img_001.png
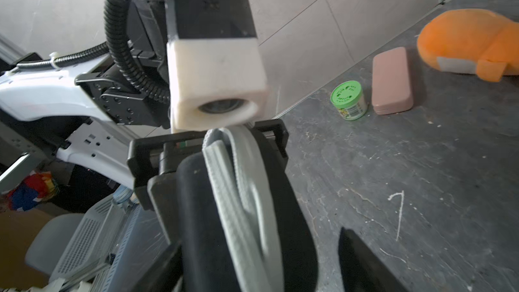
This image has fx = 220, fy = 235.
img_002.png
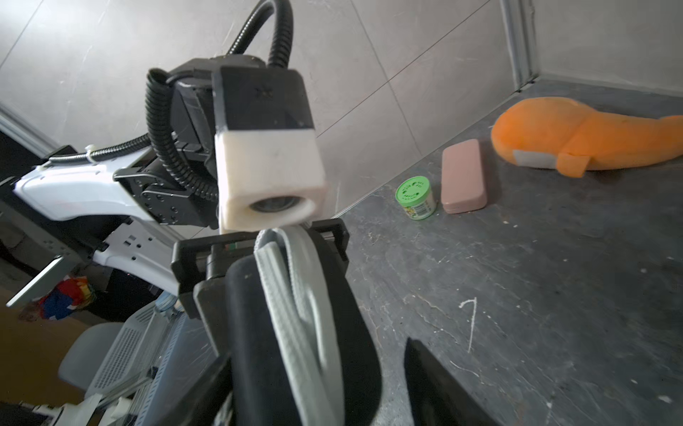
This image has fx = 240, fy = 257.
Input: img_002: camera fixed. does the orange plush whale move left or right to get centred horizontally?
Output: left
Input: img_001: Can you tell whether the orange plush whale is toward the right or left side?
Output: right
